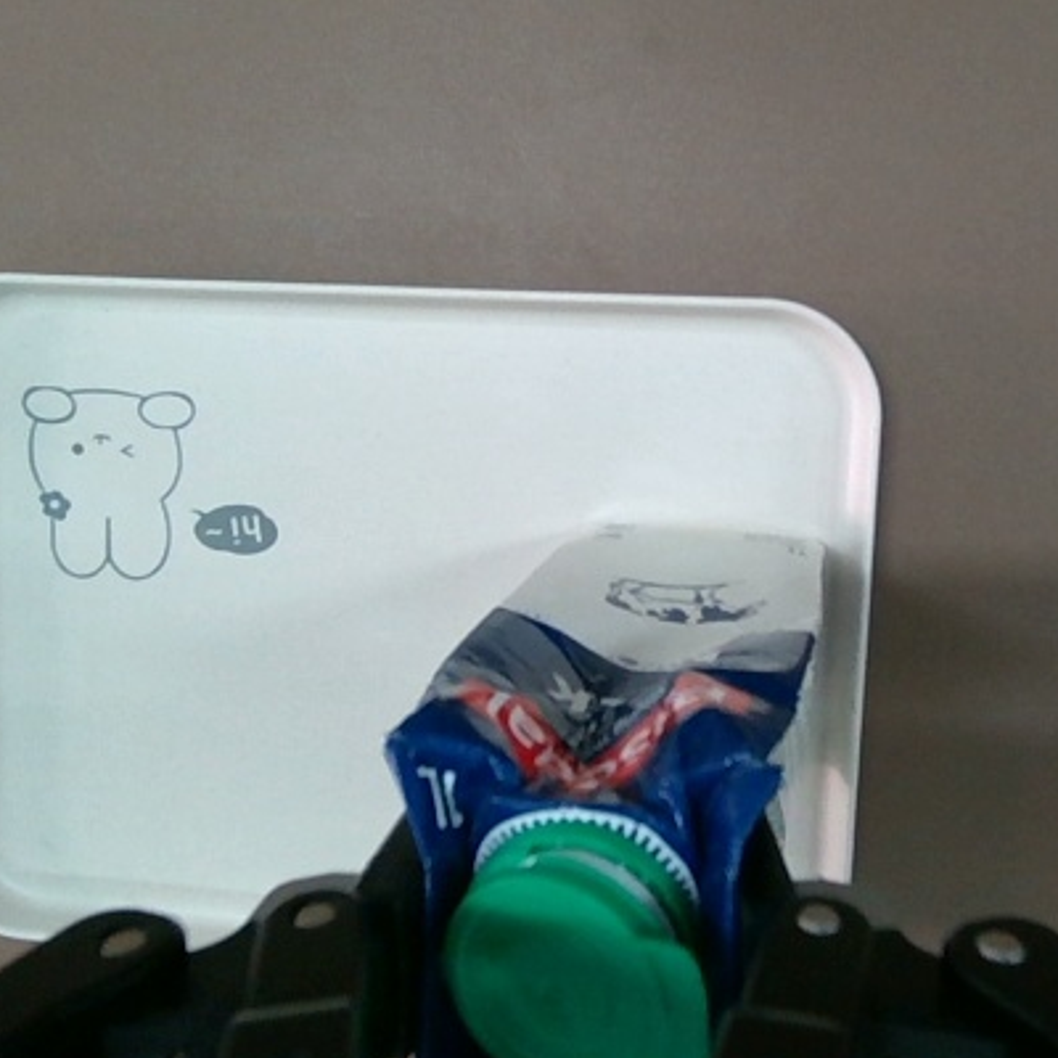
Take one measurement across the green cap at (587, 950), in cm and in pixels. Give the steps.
Physical size ~ 2.8 cm
Edge pixels: (445, 950), (689, 950)
Apparent size = 689 - 445 = 244 px
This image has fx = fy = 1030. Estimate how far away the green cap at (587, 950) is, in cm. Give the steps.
Depth = focal length * physical size / apparent size = 1030 * 2.8 / 244 = 11.8 cm
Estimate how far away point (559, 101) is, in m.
0.31
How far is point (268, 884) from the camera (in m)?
0.34
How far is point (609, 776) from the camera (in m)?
0.12
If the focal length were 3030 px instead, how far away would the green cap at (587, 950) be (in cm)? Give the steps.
Depth = focal length * physical size / apparent size = 3030 * 2.8 / 244 = 34.8 cm
